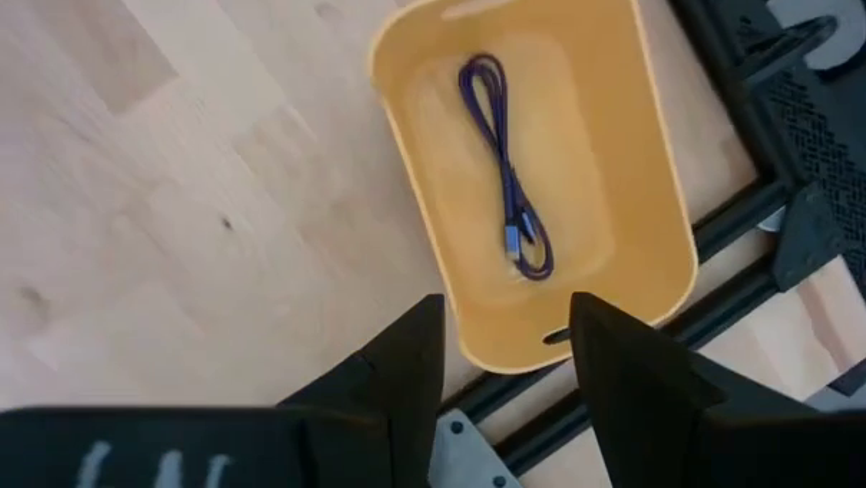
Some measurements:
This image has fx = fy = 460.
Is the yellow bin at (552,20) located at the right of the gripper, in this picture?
yes

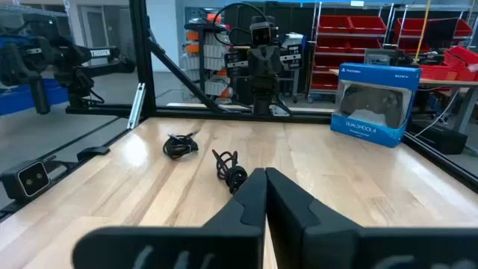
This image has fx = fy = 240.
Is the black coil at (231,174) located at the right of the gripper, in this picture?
no

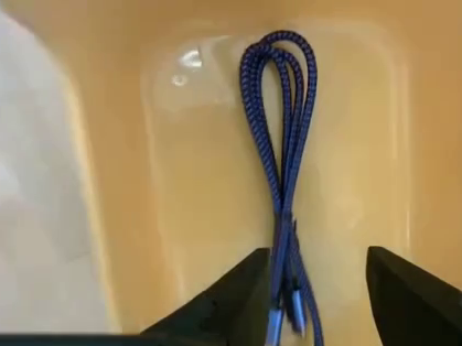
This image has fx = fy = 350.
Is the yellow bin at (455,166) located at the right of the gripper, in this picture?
yes

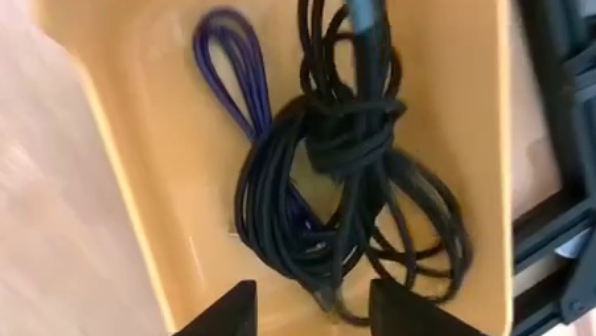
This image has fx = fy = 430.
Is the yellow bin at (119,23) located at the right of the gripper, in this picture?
no

